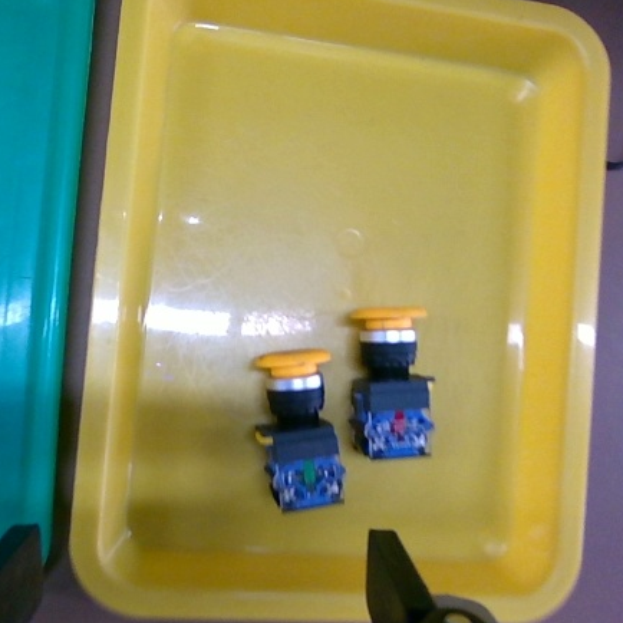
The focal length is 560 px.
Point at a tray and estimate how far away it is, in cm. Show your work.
Pixel: (358, 181)
Opposite edges: (94, 293), (594, 322)
Size in the image = √((594 − 94)² + (322 − 293)²) = 501 px
Real size ≈ 26.3 cm
Depth = focal length × real size / size in the image = 560 × 26.3 / 501 = 29.4 cm
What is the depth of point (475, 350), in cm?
31.8
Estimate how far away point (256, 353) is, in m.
0.301
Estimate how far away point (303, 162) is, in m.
0.307
